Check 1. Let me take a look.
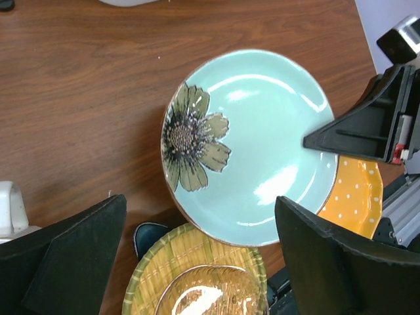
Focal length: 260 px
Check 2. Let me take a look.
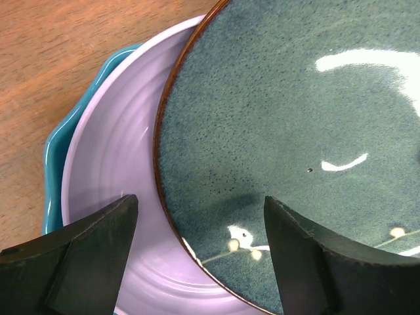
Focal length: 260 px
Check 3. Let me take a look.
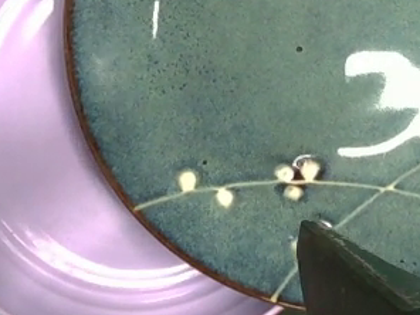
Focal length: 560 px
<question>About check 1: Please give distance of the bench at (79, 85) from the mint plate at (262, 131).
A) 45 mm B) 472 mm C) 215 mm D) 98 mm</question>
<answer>C</answer>
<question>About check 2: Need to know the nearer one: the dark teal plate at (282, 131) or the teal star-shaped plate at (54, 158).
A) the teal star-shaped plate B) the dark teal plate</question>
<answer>A</answer>
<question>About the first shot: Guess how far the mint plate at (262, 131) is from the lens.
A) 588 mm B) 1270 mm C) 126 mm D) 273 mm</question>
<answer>D</answer>
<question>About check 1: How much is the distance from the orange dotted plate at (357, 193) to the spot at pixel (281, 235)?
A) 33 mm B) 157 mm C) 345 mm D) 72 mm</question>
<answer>C</answer>
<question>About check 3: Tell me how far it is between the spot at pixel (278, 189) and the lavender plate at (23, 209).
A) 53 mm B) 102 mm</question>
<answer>B</answer>
